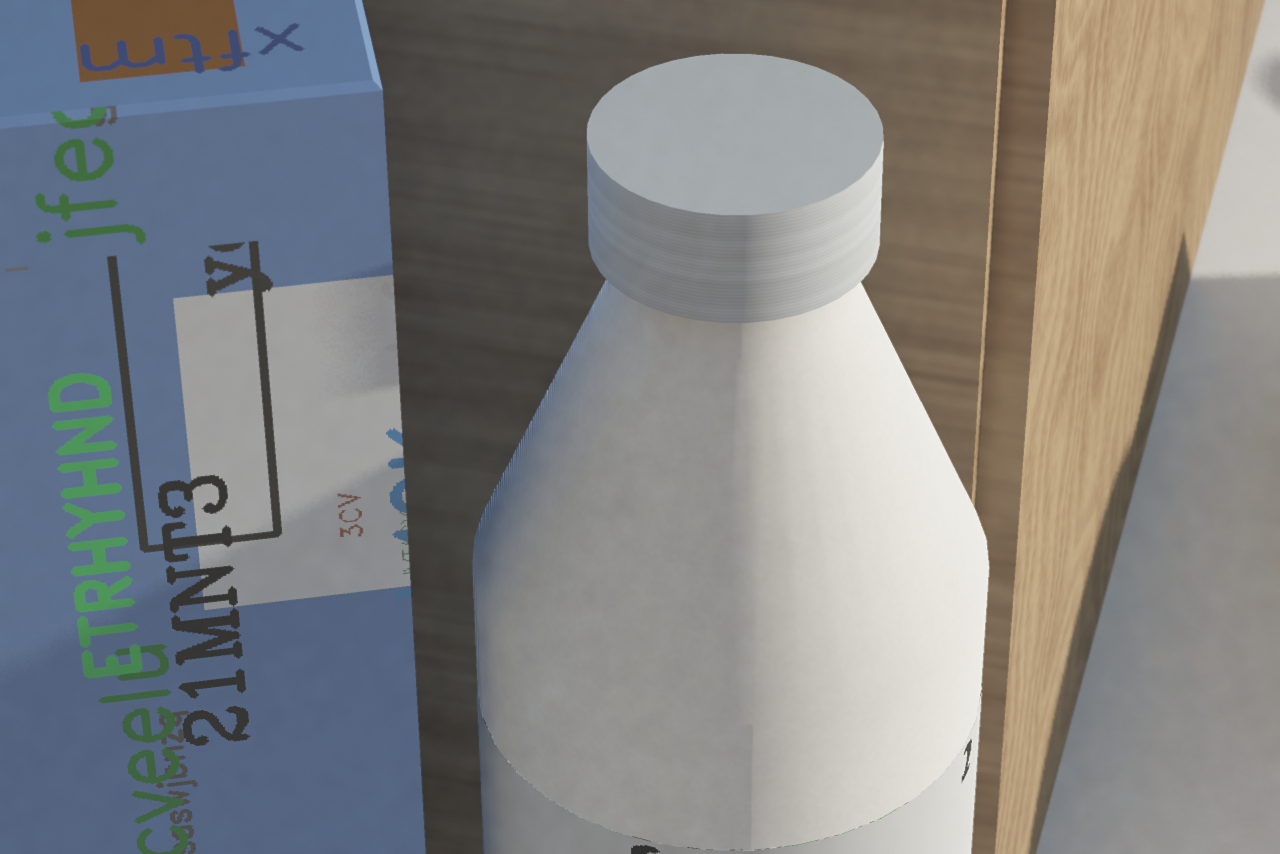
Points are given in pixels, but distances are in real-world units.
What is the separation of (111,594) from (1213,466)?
11.14 inches

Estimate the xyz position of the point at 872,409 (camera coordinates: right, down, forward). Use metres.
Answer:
(0.024, -0.002, 0.387)

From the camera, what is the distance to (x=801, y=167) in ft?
1.22

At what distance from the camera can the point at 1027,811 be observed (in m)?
0.53

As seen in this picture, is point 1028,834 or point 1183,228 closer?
point 1028,834

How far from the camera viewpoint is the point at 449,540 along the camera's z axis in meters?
0.48

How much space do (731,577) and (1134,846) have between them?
187 mm

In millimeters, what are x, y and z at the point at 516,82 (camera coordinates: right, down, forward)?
(-14, -40, 437)

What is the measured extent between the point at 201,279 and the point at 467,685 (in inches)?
5.63

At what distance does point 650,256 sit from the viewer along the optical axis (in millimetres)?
371

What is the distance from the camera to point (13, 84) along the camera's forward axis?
13.98 inches

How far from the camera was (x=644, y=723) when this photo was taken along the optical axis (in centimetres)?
39.0

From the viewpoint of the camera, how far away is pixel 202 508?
0.38 metres

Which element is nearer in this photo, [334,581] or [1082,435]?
[334,581]

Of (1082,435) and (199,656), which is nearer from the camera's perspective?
(199,656)

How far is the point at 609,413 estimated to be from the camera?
38.5 cm

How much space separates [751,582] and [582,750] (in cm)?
2.8
